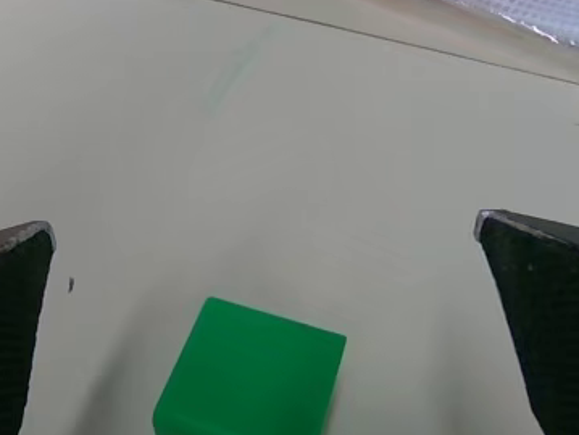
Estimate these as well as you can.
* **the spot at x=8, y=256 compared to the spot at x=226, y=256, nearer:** spot at x=8, y=256
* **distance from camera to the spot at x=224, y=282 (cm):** 16
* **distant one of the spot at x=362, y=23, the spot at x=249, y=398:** spot at x=362, y=23
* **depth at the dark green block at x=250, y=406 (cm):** 11
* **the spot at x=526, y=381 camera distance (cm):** 10
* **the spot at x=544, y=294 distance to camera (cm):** 9
